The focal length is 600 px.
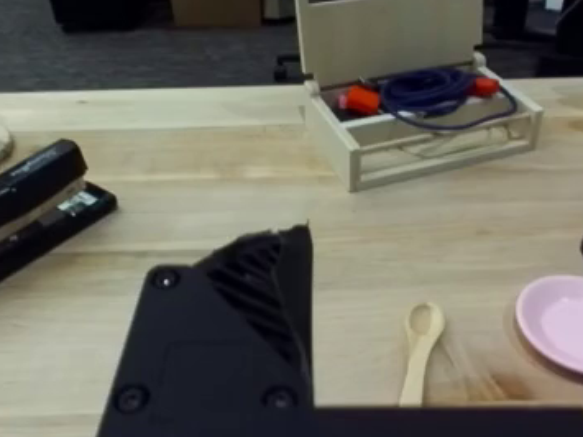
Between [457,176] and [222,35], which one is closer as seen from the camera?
[457,176]

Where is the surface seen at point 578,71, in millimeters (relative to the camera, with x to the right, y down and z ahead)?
(712, -364, 1443)

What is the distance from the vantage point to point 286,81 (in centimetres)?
243.5

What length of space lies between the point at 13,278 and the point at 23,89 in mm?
2283

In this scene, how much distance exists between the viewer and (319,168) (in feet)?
1.703

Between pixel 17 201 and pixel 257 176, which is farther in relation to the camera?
pixel 257 176

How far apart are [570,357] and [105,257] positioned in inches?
12.53

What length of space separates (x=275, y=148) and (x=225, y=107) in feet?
0.319

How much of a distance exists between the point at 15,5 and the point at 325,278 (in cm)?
341.0

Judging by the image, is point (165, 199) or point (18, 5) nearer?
point (165, 199)

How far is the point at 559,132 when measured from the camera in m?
0.549

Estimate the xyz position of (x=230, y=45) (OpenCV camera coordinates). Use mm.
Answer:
(-280, -801, 2748)

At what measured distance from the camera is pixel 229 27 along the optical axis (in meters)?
2.928

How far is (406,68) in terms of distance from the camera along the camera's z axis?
554 millimetres

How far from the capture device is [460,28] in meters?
0.552

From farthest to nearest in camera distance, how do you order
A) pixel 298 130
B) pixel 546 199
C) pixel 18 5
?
pixel 18 5
pixel 298 130
pixel 546 199

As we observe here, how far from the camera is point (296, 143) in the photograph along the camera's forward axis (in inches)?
21.73

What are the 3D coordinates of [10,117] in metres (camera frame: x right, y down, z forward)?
(-0.284, -0.103, 0.613)

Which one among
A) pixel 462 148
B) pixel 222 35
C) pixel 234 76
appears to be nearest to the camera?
pixel 462 148

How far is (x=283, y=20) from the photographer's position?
2.950 metres

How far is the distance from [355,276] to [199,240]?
0.122 meters

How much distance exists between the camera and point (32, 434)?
1.094 feet

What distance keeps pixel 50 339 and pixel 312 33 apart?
0.317 m
